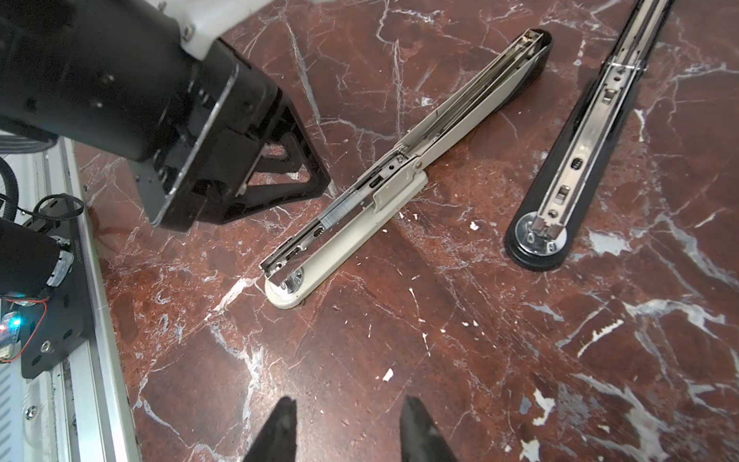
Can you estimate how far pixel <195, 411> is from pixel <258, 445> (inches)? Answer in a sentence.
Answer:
Going straight from pixel <258, 445> to pixel <195, 411> covers 8.1 in.
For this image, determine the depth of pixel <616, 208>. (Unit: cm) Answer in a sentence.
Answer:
Relative to the camera, pixel <616, 208> sits at a depth of 22.2 cm.
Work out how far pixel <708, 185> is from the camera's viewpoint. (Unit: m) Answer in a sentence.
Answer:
Pixel <708, 185> is at a depth of 0.215 m.
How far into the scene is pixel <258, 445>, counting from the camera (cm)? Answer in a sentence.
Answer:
The distance from the camera to pixel <258, 445> is 7.1 cm.
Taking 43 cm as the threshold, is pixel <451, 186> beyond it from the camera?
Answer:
no
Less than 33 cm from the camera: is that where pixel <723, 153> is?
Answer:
yes
